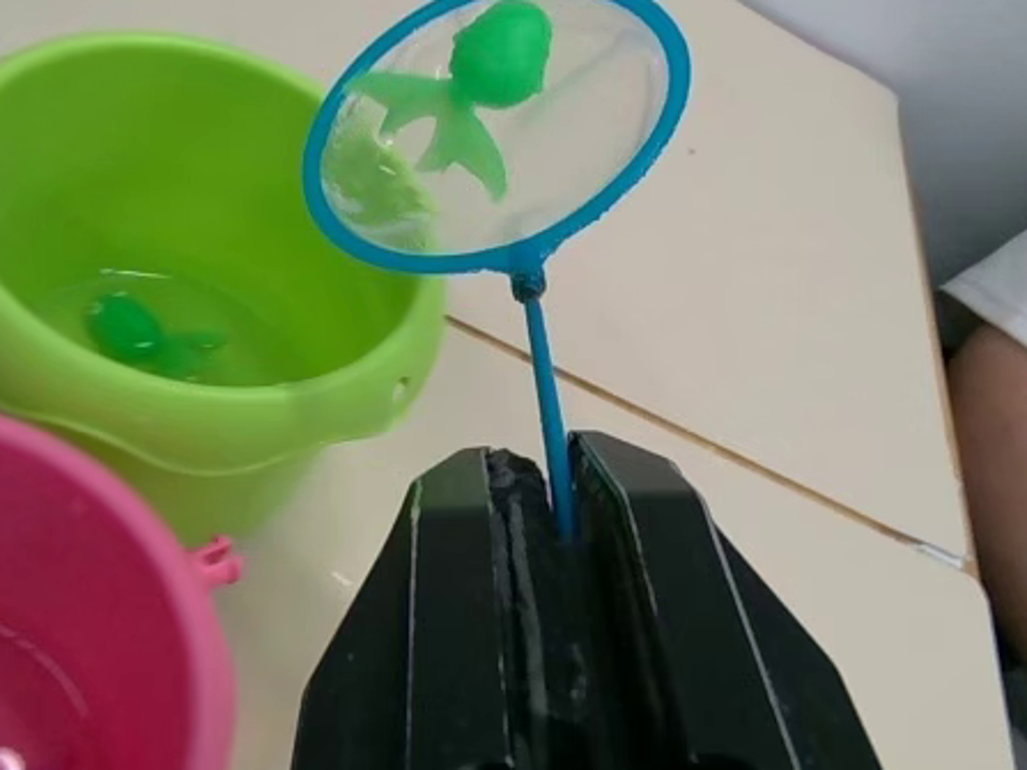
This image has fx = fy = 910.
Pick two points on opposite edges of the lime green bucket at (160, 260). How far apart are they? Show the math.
True size ≈ 10.9 cm
Endpoints: (10, 57), (307, 458)
Size in the image = √((307 − 10)² + (458 − 57)²) = 499 px
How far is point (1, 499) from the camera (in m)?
0.16
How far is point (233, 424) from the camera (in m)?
0.17
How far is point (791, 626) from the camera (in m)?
0.06
